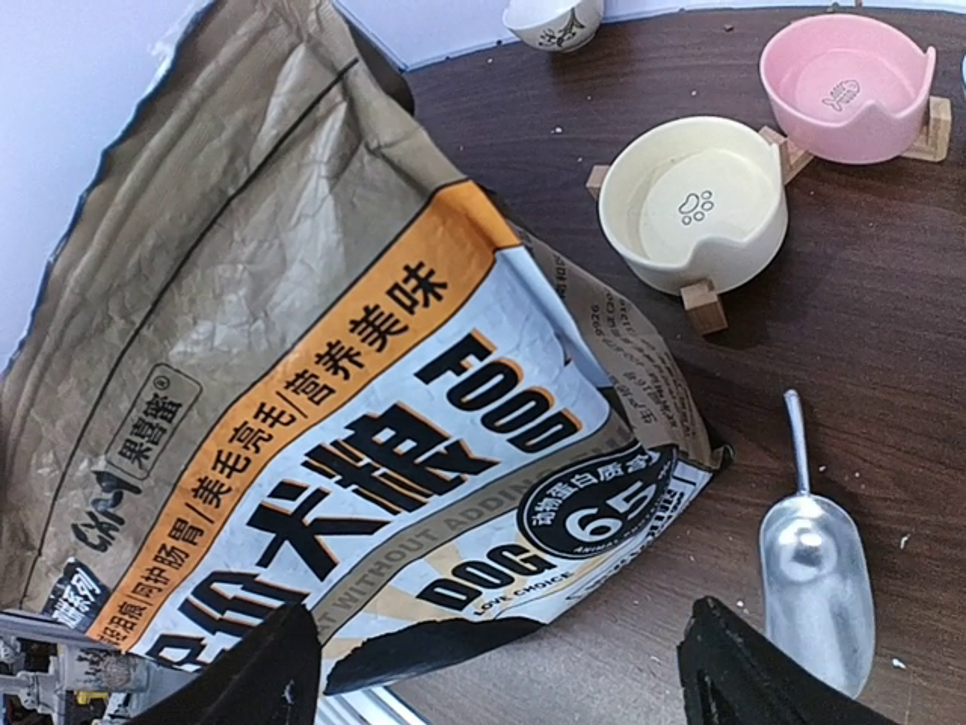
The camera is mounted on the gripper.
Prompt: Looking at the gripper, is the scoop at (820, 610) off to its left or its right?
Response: Right.

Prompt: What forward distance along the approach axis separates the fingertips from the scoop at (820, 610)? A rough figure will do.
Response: About 73 mm.

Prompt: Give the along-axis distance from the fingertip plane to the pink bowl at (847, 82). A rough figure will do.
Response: About 276 mm.

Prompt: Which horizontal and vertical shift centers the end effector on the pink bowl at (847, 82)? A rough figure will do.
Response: 263 mm right / 164 mm up.

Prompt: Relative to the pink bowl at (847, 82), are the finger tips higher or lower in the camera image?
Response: Lower.

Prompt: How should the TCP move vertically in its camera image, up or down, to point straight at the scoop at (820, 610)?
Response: Down.

